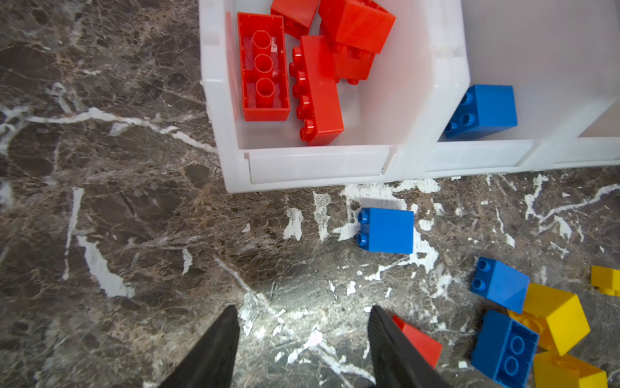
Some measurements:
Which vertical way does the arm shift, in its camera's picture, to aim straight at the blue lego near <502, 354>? down
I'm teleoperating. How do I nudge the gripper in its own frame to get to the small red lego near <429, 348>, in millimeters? right: 101 mm, down: 89 mm, forward: 38 mm
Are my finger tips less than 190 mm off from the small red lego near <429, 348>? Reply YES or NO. YES
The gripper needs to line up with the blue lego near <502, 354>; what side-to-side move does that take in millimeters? right: 161 mm
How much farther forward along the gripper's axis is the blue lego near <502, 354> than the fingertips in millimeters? 38 mm
